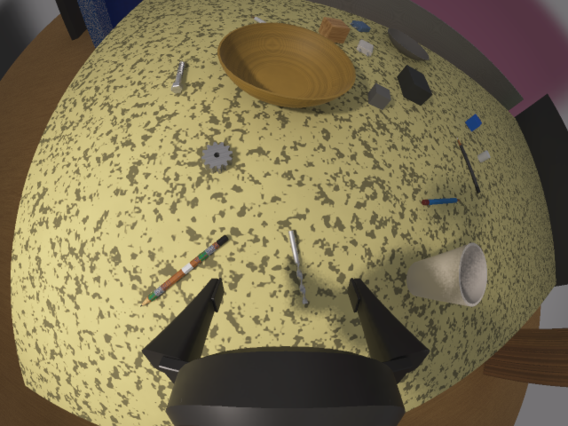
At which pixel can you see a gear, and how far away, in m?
[214,160], 0.224 m

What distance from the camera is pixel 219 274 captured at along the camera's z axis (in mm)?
207

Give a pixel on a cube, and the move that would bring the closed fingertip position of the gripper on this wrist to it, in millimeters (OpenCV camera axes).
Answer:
(379,96), offset (152, -233, 166)

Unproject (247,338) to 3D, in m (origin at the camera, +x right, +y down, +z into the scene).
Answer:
(-0.037, 0.126, 0.195)

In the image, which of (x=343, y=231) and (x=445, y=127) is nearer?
(x=343, y=231)

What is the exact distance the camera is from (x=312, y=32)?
0.268 metres

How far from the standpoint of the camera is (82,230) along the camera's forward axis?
0.182 meters

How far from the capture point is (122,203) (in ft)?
0.663

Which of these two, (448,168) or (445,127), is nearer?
(448,168)

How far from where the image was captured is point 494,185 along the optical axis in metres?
0.371

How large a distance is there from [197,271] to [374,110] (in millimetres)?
347

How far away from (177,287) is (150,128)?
198mm

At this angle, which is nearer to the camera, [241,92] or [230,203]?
[230,203]

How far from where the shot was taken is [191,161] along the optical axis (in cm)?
23.2

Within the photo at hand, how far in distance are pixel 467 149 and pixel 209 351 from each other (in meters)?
0.601

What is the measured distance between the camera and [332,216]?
0.249m

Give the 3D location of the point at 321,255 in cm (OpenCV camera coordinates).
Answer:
(4.1, 4.6, 23.4)

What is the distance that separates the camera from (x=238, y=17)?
335mm

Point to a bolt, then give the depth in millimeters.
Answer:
(177, 85), 240 millimeters

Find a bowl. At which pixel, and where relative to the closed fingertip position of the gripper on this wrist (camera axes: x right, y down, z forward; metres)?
(286, 65), offset (0.002, -0.284, 0.170)

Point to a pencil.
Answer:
[185, 269]

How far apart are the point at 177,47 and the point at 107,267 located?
36.5cm

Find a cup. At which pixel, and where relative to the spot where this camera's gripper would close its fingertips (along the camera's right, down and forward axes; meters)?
[446, 276], offset (0.165, 0.019, 0.045)
